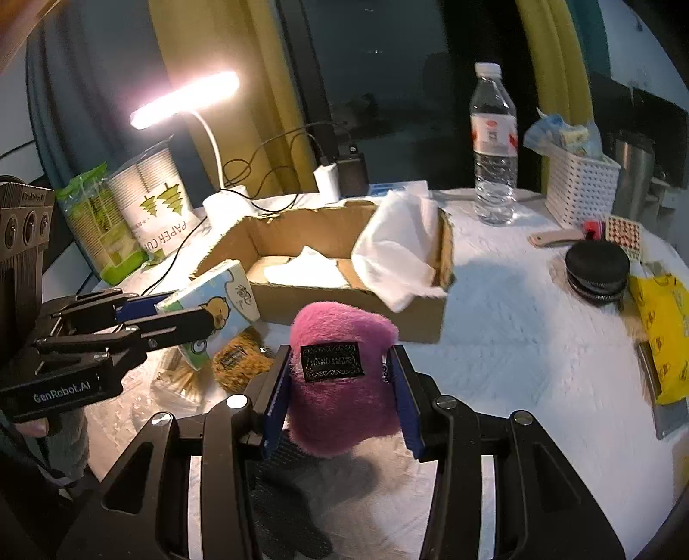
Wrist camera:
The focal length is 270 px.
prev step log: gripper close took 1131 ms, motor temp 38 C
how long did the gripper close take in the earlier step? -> 1131 ms
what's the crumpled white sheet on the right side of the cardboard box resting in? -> the open cardboard box
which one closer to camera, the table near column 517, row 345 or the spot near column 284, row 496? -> The spot near column 284, row 496.
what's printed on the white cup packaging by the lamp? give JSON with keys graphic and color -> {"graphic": "trees", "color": "green"}
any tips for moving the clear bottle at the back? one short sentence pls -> Grip it gently around the middle and keep it upright so the thin plastic doesn't crush or tip.
